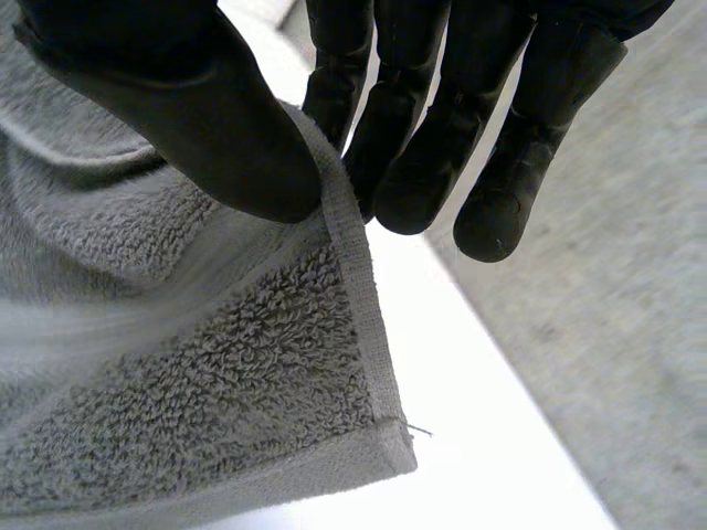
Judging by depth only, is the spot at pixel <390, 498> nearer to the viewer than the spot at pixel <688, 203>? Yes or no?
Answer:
yes
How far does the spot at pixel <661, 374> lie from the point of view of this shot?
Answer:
0.508 metres
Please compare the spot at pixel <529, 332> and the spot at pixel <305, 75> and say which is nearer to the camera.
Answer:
the spot at pixel <529, 332>
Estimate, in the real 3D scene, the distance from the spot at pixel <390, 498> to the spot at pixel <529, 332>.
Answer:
0.323 metres
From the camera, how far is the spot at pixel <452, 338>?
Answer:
0.591 metres
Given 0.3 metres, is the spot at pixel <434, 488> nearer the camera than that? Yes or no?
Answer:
no
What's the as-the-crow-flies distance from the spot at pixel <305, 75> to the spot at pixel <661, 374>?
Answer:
0.742 metres
